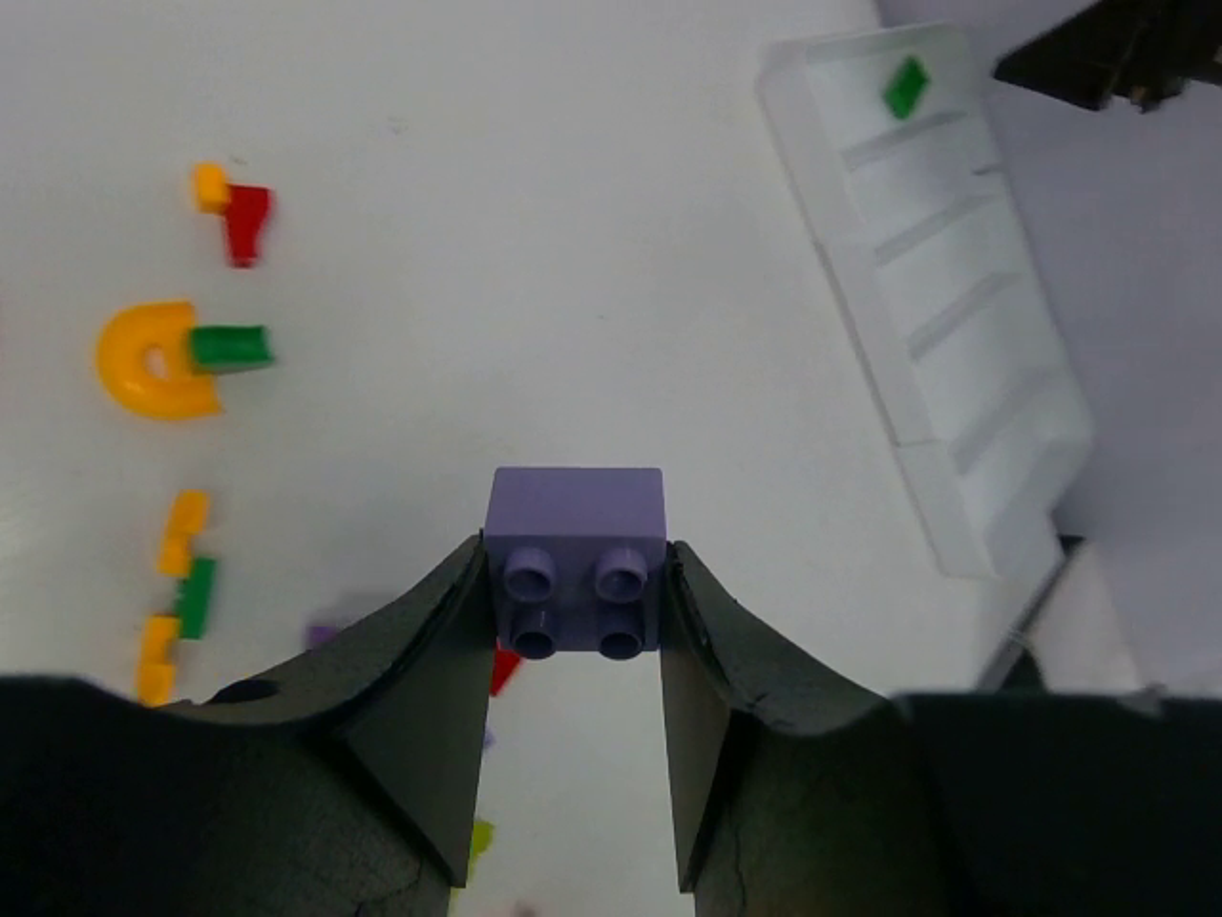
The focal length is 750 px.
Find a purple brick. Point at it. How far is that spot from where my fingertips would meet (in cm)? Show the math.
Where the fingertips would meet: pixel (578, 552), depth ≈ 14.9 cm
Purple brick: pixel (575, 535), depth ≈ 12.6 cm
Forward = object depth − fingertip depth = 12.6 − 14.9 = -2.3 cm
Right of the fingertips ≈ 0.0 cm
Down from the fingertips ≈ -0.5 cm
Total distance = √(forward² + right² + down²) = √((-2.3)² + 0.0² + (-0.5)²) = 2.4 cm
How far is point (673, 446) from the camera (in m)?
0.467
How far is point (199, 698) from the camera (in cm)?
29.9
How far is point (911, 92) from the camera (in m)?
0.669
